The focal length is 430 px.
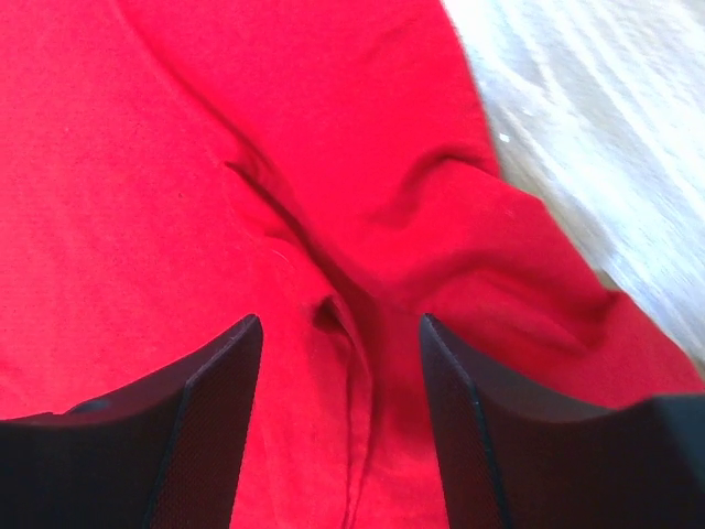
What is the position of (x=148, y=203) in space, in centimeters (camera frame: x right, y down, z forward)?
(-9.8, -3.0, 20.3)

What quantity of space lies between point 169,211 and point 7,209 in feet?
0.35

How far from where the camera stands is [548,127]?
0.480ft

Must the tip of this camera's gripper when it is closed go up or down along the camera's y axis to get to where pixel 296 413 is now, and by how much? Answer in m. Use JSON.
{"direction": "down", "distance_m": 0.048}

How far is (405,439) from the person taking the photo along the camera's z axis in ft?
0.60

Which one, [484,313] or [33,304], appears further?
[33,304]

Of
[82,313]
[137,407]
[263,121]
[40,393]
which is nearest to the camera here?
[137,407]

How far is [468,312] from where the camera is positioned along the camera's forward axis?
0.15 m

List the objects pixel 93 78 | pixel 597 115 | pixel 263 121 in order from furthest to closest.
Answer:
pixel 93 78 → pixel 263 121 → pixel 597 115

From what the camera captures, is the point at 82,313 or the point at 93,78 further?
the point at 82,313

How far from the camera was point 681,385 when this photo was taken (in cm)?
13.6

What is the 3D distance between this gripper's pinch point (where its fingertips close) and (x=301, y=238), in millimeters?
46

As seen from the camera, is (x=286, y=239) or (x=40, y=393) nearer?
(x=286, y=239)

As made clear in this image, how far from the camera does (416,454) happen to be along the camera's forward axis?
0.18 m

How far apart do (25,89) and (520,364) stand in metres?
0.26

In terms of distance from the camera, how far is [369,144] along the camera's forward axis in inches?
6.20

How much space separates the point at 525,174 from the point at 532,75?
1.29 inches

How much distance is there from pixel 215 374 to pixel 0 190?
0.22 meters

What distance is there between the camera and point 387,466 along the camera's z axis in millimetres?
187

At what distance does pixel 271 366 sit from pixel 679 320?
0.534 ft

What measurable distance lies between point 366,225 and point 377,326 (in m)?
0.04

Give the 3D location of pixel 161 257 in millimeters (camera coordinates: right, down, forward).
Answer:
(-94, -5, 208)

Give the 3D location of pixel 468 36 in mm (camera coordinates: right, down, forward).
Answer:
(39, -79, 147)

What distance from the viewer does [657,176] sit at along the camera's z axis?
14.0 centimetres

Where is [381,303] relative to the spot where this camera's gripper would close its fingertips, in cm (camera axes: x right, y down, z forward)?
(1.6, -0.5, 1.9)

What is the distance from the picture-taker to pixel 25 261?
0.780 feet

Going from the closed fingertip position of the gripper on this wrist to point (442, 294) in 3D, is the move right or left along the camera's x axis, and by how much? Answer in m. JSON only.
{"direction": "right", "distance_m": 0.036}
